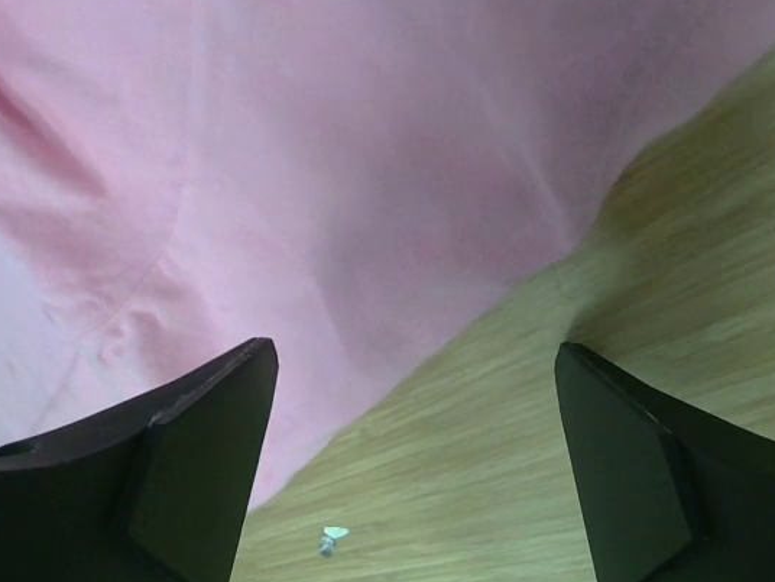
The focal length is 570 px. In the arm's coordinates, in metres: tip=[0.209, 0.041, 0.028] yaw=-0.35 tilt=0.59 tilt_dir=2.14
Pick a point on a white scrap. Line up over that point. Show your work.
White scrap: pixel (334, 534)
Where the gripper would land: (444, 317)
Gap right in the image: about -0.052 m
Gap up in the image: about -0.133 m
Image right, in the arm's axes = (cos(yaw), sin(yaw)) = (cos(-0.35), sin(-0.35)) = (0.939, -0.343)
Image up, in the arm's axes = (-sin(yaw), cos(yaw)) = (0.343, 0.939)
Move = gap right * image right + gap up * image up = -0.052 * (0.939, -0.343) + (-0.133) * (0.343, 0.939) = (-0.094, -0.107) m
Goal = tip + move = (0.209, 0.041) + (-0.094, -0.107) = (0.115, -0.066) m
Distance to move = sqrt((-0.094)^2 + (-0.107)^2) = 0.142 m
Lined up to begin with (within 0.02 m)? 0.142 >= 0.02, so no
